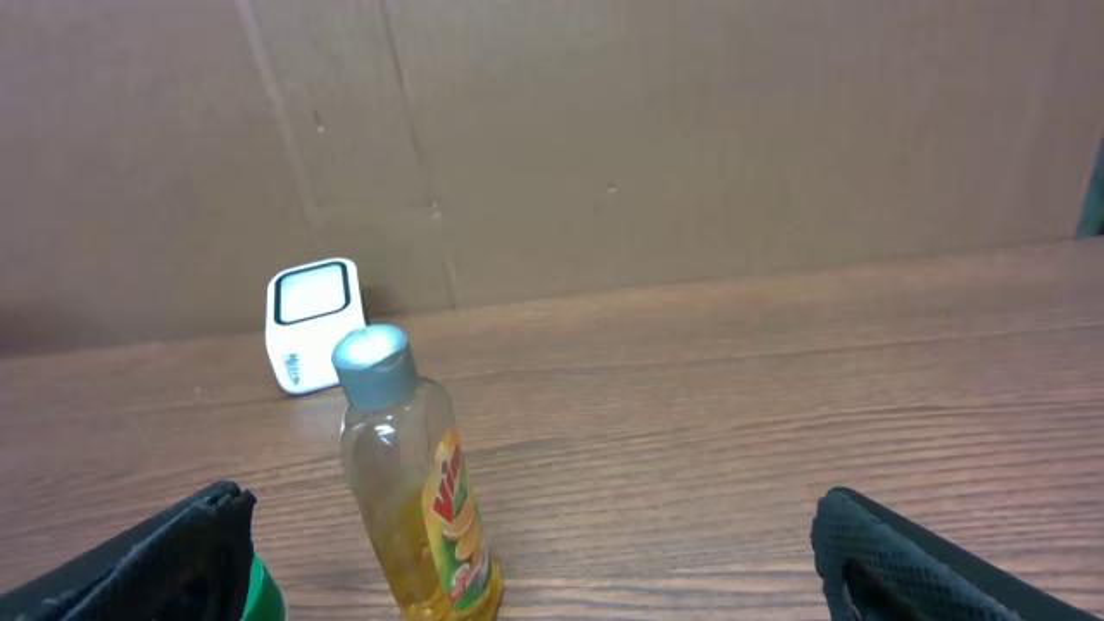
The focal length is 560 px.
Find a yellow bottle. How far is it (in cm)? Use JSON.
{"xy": [401, 439], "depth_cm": 22.8}
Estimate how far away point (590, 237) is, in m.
0.618
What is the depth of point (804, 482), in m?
0.337
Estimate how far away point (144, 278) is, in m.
0.688
